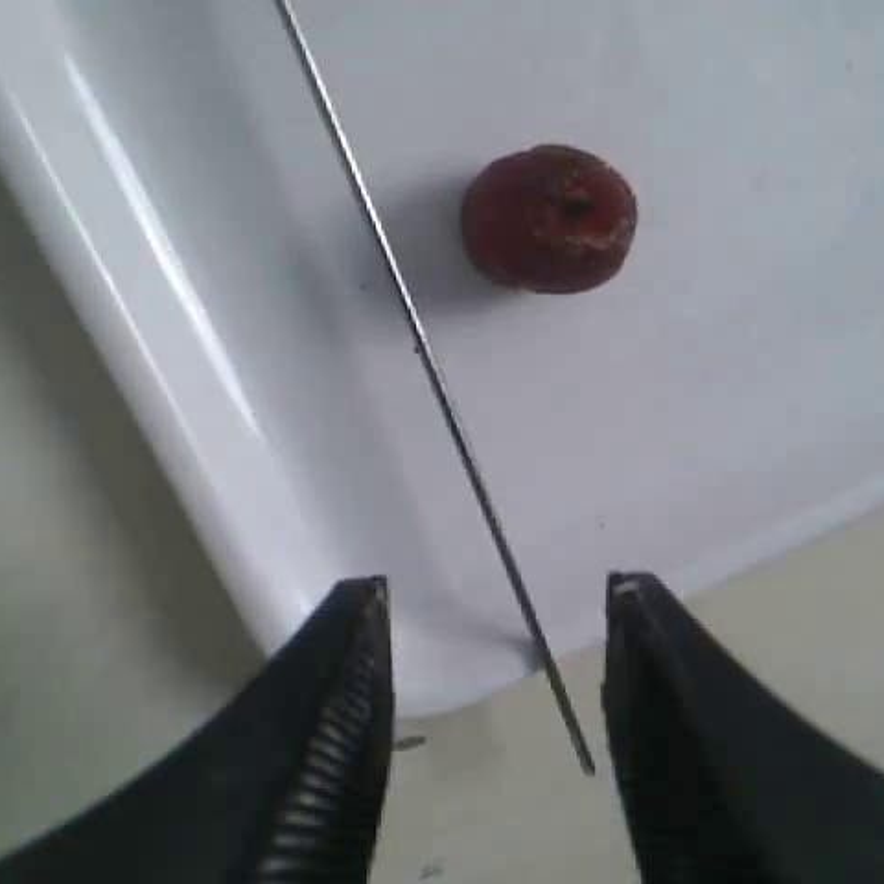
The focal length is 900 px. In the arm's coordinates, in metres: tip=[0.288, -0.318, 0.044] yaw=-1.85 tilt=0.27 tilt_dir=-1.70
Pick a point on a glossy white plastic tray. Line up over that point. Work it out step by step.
Glossy white plastic tray: at (842, 312)
Spot straight below the gripper: (420, 481)
Gap right in the image: about 0.088 m
Gap up in the image: about 0.027 m
Image right, in the arm's axes = (cos(yaw), sin(yaw)) = (cos(-1.85), sin(-1.85)) = (-0.276, -0.961)
Image up, in the arm's axes = (-sin(yaw), cos(yaw)) = (0.961, -0.276)
Move = gap right * image right + gap up * image up = 0.088 * (-0.276, -0.961) + 0.027 * (0.961, -0.276) = (0.002, -0.092) m
New position = tip + move = (0.288, -0.318) + (0.002, -0.092) = (0.290, -0.410) m
Distance to move = sqrt(0.002^2 + (-0.092)^2) = 0.092 m
Already lined up (within 0.02 m)? 0.092 >= 0.02, so no
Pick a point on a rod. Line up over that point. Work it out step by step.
Rod: at (330, 111)
Spot straight below the gripper: (420, 481)
Gap right in the image: about -0.011 m
Gap up in the image: about 0.065 m
Image right, in the arm's axes = (cos(yaw), sin(yaw)) = (cos(-1.85), sin(-1.85)) = (-0.276, -0.961)
Image up, in the arm's axes = (-sin(yaw), cos(yaw)) = (0.961, -0.276)
Move = gap right * image right + gap up * image up = -0.011 * (-0.276, -0.961) + 0.065 * (0.961, -0.276) = (0.066, -0.007) m
New position = tip + move = (0.288, -0.318) + (0.066, -0.007) = (0.354, -0.325) m
Distance to move = sqrt(0.066^2 + (-0.007)^2) = 0.066 m
Already lined up (within 0.02 m)? 0.066 >= 0.02, so no
